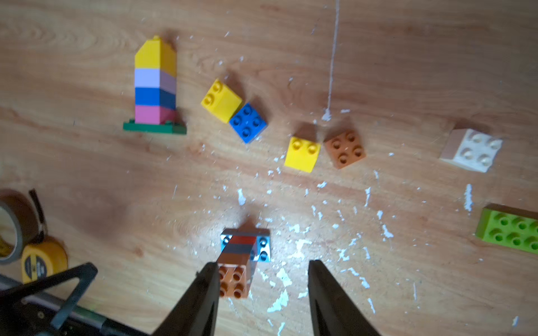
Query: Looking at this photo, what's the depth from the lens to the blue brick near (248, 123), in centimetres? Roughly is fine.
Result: about 21 cm
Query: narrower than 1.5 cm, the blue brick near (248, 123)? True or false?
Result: false
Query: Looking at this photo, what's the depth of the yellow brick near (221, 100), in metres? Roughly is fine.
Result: about 0.21 m
